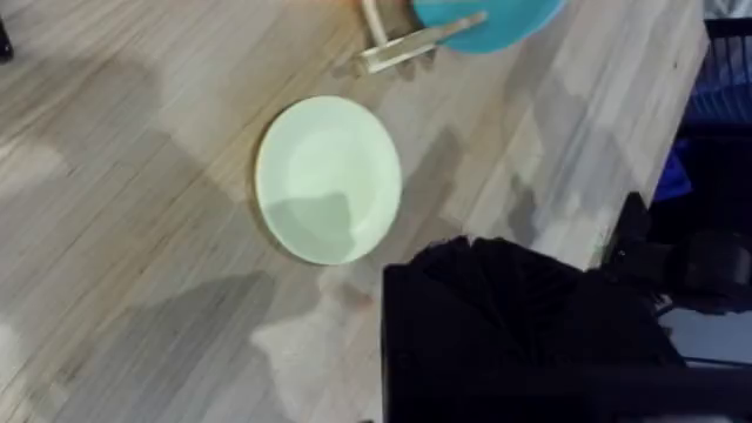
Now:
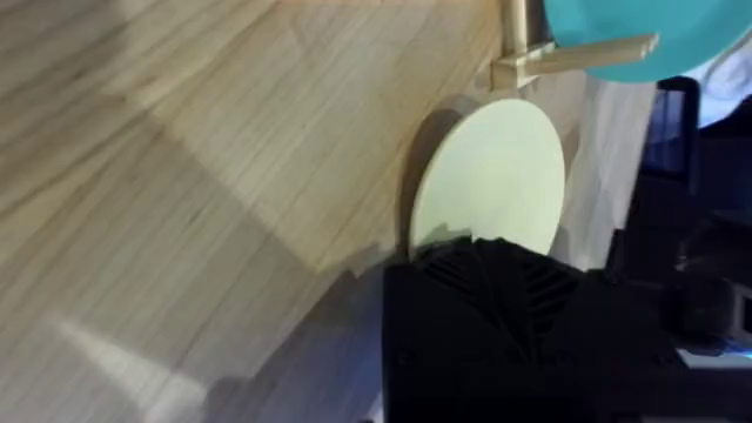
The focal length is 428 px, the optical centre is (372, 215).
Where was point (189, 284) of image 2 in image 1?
[73, 205]
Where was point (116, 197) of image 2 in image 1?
[24, 160]
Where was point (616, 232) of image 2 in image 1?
[627, 195]
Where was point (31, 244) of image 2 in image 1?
out of view
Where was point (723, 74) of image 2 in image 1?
out of view
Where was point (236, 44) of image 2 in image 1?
[91, 78]
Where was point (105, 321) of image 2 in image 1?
[24, 219]
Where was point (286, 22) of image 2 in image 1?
[127, 61]
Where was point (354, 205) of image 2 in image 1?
[202, 165]
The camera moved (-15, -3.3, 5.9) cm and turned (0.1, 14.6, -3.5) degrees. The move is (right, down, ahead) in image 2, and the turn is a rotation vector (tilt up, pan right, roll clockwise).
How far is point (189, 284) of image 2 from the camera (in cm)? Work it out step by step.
In image 1: (73, 205)
Lens distortion: small
With the camera's turn undone = (73, 205) rotated by (-0.1, -14.6, 3.5) degrees = (-128, 176)
Disparity in x = -128 - 189 = -317 px
Pixels from centre = -128 - 372 = -500 px
Depth = (focal length · move right - pixels from centre · move ahead) / disparity = (428 · (-15) - (-500) · 5.9) / (-317) = (-6420 - (-2950)) / (-317) = -3470 / (-317) = 10.9 cm
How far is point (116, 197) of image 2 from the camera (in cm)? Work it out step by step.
In image 1: (24, 160)
Lens distortion: small
With the camera's turn undone = (24, 160) rotated by (-0.1, -14.6, 3.5) degrees = (-205, 112)
Disparity in x = -205 - 116 = -321 px
Pixels from centre = -205 - 372 = -577 px
Depth = (focal length · move right - pixels from centre · move ahead) / disparity = (428 · (-15) - (-577) · 5.9) / (-321) = (-6420 - (-3404.3)) / (-321) = -3015.7 / (-321) = 9.4 cm
